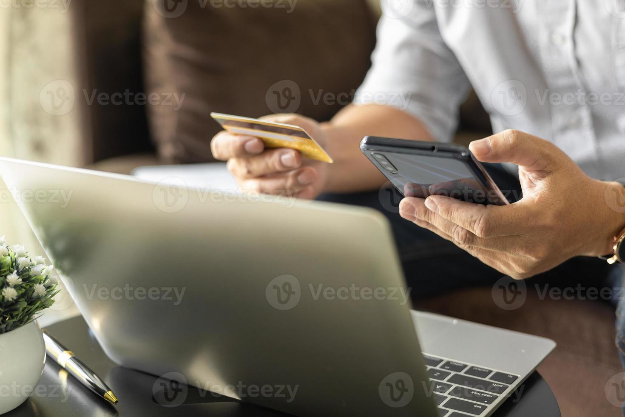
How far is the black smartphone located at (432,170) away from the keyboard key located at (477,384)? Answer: 132 millimetres
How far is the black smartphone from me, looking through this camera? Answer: Depth: 491 millimetres.
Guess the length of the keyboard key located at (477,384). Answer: It's 34 millimetres long.
